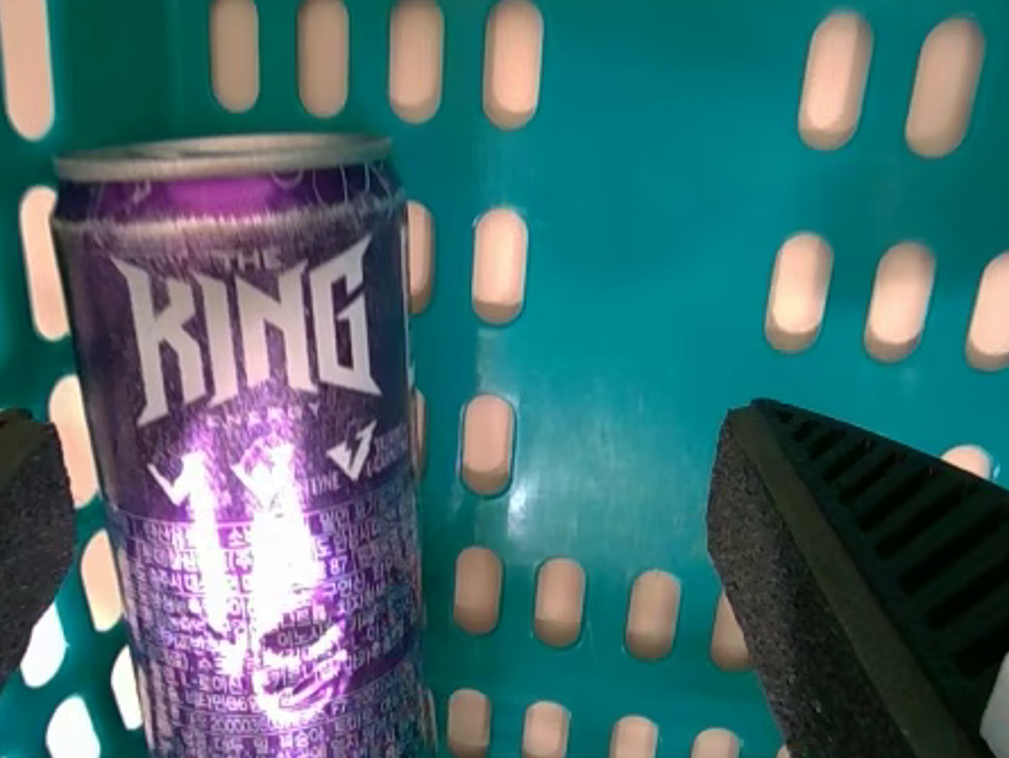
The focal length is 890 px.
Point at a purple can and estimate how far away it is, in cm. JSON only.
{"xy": [273, 529], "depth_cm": 13.4}
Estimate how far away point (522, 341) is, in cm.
17.3
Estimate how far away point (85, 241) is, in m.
0.12
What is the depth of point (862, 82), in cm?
15.0
